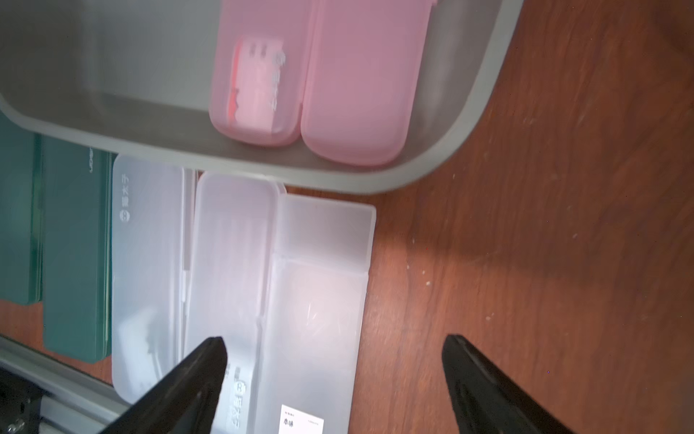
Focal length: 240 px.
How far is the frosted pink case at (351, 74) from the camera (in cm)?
15.8
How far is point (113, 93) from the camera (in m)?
0.220
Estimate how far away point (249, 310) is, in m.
0.206
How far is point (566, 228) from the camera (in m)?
0.161
